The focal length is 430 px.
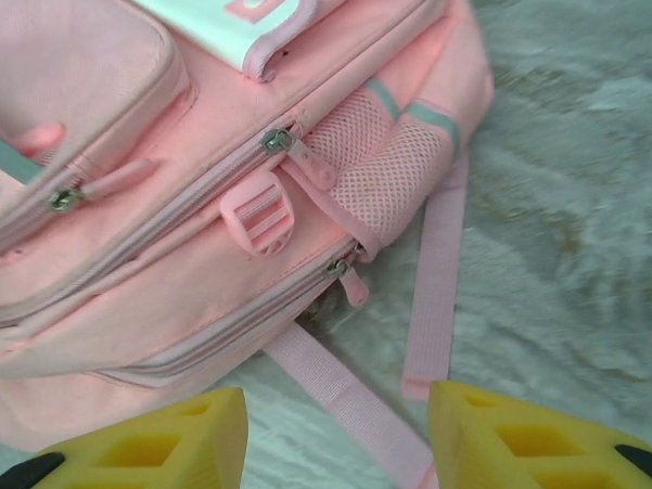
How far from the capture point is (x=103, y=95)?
0.626 ft

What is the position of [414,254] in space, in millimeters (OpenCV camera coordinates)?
(59, 7, 281)

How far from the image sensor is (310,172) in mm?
218

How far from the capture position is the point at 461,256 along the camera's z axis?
0.27 meters

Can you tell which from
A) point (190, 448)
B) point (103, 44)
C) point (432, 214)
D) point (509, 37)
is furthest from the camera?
point (509, 37)

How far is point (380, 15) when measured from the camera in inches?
9.67

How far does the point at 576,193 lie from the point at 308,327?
195 millimetres

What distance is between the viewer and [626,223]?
0.26 metres

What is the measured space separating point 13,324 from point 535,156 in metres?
0.32

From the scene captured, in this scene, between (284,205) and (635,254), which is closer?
(284,205)

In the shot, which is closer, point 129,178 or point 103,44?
point 129,178

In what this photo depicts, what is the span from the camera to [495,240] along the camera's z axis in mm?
272

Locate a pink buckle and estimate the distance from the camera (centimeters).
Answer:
[259,217], 20.3 centimeters

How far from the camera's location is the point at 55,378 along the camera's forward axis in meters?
0.21

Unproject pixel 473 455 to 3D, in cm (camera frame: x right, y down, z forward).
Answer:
(2.3, 3.3, 6.6)

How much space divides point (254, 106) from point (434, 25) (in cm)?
14.1

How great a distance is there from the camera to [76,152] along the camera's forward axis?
176mm

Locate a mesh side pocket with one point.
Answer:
(390, 168)

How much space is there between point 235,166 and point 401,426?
167 millimetres
